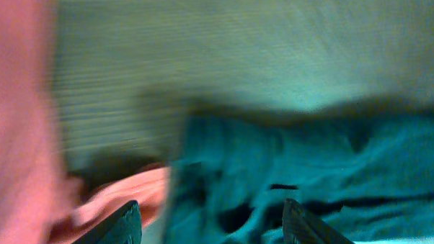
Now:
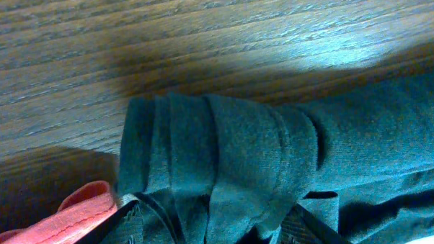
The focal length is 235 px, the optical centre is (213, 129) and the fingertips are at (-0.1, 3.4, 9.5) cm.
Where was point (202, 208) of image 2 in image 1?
[218, 179]
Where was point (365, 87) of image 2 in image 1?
[309, 122]
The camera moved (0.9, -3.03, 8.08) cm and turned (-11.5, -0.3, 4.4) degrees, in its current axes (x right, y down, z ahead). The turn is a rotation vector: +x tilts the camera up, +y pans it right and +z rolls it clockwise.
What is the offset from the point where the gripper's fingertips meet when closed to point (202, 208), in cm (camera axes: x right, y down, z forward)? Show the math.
Same point in image 1: (218, 179)
Lens distortion: small
Corrected for the turn = (218, 179) rotated by (11.5, 0.3, -4.4) degrees = (221, 131)
Parallax in y = 131 − 208 = -77 px
Pixels from centre = 131 − 129 = 2 px
Depth = (focal length × move down − pixels from centre × move ahead) ÷ parallax = (235 × (-3.03) − 2 × 8.08) ÷ (-77) = (-712.05 − 16.16) ÷ (-77) = -728.21 ÷ (-77) = 9.5 cm
Right of the camera = (x − centre x) × depth ÷ focal length = (202 − 213) × 9.5 ÷ 235 = -0.4 cm
Down from the camera = (y − centre y) × depth ÷ focal length = (208 − 129) × 9.5 ÷ 235 = 3.2 cm
From the fingertips = (right, down, depth) − fingertips = (-0.4, 3.2, 9.5) − (-0.1, 3.4, 9.5) = (-0.3, -0.2, 0.0) cm
Is that point where the fingertips would close? yes
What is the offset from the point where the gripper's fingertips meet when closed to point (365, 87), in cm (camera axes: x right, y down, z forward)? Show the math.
Same point in image 1: (309, 122)
Lens distortion: small
Corrected for the turn = (309, 122) rotated by (11.5, 0.3, -4.4) degrees = (311, 66)
Parallax in x = 311 − 365 = -54 px
Pixels from centre = 311 − 213 = 98 px
Depth = (focal length × move right − pixels from centre × move ahead) ÷ parallax = (235 × 0.9 − 98 × 8.08) ÷ (-54) = (211.5 − 791.84) ÷ (-54) = -580.34 ÷ (-54) = 10.7 cm
Right of the camera = (x − centre x) × depth ÷ focal length = (365 − 213) × 10.7 ÷ 235 = 6.9 cm
Down from the camera = (y − centre y) × depth ÷ focal length = (87 − 129) × 10.7 ÷ 235 = -1.9 cm
From the fingertips = (right, down, depth) − fingertips = (6.9, -1.9, 10.7) − (-0.1, 3.4, 9.5) = (7.0, -5.3, 1.2) cm
Is that point where the fingertips would close? no
